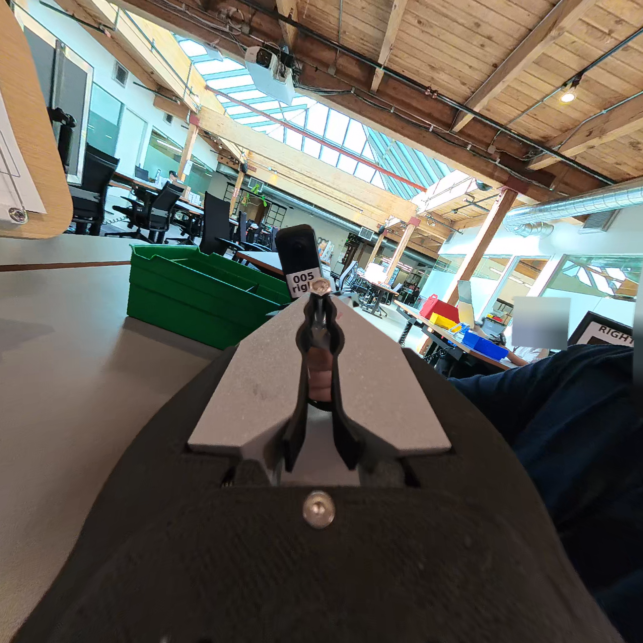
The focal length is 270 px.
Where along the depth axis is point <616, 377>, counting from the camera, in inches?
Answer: approximately 12.6 in
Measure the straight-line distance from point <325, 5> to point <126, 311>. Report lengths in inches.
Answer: approximately 170.1 in
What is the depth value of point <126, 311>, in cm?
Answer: approximately 39.9 cm
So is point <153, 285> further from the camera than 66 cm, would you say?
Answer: nope
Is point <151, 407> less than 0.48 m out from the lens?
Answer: yep
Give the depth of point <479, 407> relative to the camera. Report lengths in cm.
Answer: approximately 42.9 cm
